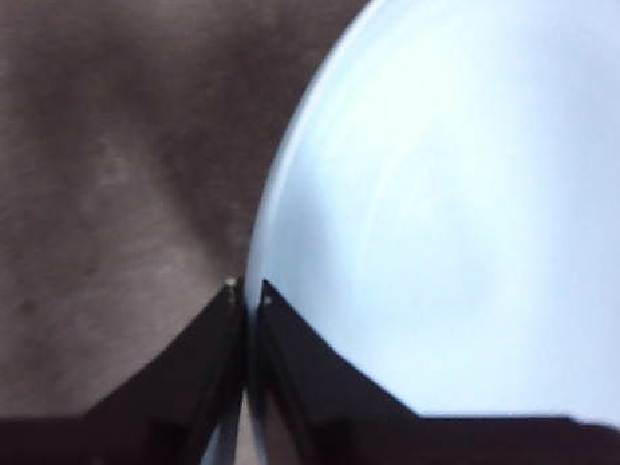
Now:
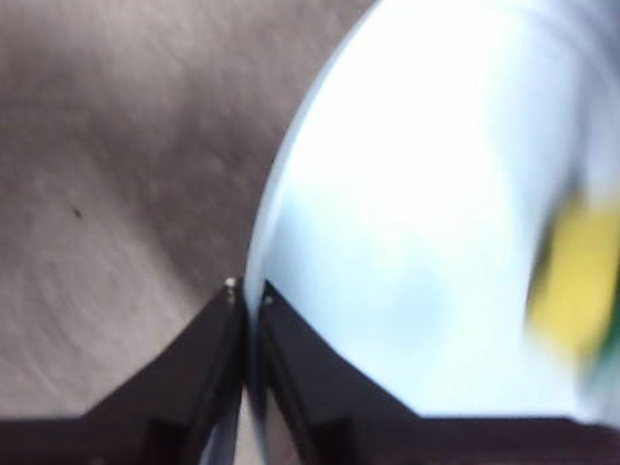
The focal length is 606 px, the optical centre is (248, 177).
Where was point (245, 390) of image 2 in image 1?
on the gripper
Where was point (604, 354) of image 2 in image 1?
out of view
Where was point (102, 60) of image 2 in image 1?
hidden
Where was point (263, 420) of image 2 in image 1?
on the gripper
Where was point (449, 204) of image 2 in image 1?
out of view
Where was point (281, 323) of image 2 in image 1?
on the gripper
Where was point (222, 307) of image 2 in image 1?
on the gripper
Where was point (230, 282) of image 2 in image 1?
on the gripper
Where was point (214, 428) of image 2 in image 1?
on the gripper
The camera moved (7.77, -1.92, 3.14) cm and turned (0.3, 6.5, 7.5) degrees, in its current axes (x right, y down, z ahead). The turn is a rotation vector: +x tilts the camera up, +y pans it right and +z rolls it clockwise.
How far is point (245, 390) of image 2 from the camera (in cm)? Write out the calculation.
In image 1: it moves with the camera, so can't triangulate
Depth by eye ≈ 11.9 cm
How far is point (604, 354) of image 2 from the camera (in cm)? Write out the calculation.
In image 1: out of view, so can't triangulate
Depth by eye ≈ 19.1 cm
